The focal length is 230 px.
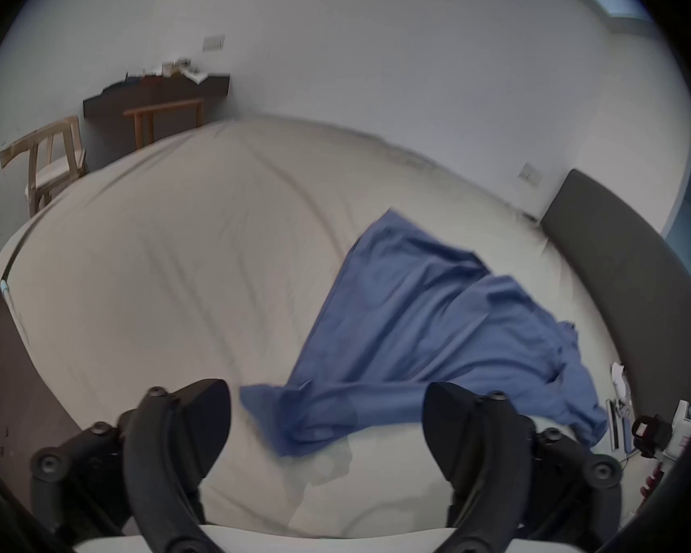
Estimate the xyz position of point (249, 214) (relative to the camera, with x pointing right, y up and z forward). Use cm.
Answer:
(-16.4, 10.7, 36.6)

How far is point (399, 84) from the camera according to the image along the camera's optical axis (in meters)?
0.941

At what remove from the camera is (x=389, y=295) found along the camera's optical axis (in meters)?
0.306

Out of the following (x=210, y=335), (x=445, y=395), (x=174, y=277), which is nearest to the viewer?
(x=445, y=395)

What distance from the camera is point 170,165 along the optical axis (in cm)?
43.2

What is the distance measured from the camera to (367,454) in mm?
175

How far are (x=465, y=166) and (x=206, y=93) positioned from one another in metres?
1.574

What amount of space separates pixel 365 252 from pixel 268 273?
6.17 inches

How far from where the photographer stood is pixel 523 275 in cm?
54.2

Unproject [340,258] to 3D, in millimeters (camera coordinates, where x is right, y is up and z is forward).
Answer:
(-8, 28, 352)

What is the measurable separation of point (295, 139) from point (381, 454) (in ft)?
3.135

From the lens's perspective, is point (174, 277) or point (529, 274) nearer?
point (174, 277)

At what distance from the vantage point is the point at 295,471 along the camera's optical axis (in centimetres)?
14.9

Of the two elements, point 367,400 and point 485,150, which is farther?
point 485,150

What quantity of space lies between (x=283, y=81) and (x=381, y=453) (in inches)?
62.82

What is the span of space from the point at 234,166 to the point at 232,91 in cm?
115.1

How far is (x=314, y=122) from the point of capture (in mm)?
1151

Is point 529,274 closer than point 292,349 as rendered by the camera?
No

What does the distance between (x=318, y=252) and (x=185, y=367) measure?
240mm

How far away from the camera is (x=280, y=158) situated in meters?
0.588

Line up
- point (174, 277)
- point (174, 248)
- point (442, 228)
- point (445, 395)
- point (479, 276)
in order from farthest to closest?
point (442, 228) → point (479, 276) → point (174, 248) → point (174, 277) → point (445, 395)

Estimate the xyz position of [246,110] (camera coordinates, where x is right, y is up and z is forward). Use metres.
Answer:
(-0.612, 1.068, 1.135)

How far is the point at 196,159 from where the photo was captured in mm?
481
